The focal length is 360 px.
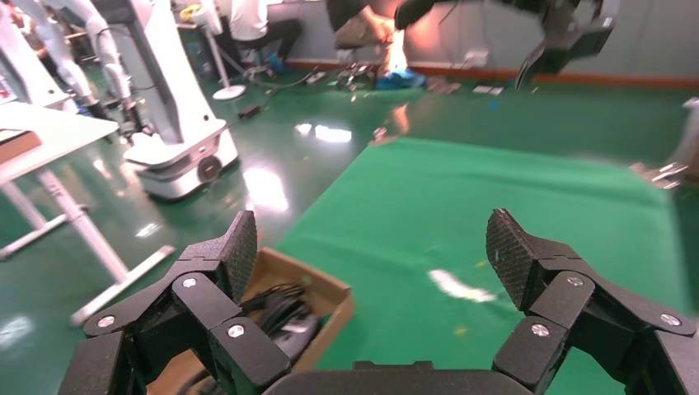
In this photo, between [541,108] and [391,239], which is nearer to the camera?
[391,239]

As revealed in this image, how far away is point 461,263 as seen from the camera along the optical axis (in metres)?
0.523

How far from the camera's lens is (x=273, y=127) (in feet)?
8.842

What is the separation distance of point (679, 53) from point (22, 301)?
376.2 centimetres

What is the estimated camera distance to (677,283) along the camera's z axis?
1.450 feet

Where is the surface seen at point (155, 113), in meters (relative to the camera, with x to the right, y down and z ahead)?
(-1.083, -0.494, 1.980)

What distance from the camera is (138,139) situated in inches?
84.78

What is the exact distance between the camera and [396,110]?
261.9cm

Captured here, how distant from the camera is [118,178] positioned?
2349 mm

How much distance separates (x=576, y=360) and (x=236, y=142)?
8.194ft

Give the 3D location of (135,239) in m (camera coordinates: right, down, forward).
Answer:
(-1.093, 0.190, 1.813)

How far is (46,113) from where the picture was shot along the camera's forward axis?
1.505 m

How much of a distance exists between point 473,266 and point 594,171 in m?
0.332

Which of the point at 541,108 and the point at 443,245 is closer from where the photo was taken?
the point at 443,245

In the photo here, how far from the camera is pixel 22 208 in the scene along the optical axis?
2049 mm

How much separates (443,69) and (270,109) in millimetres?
1496

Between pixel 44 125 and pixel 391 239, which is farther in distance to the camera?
pixel 44 125

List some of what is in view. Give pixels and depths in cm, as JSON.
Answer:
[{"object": "box", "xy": [330, 300], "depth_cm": 50.5}]
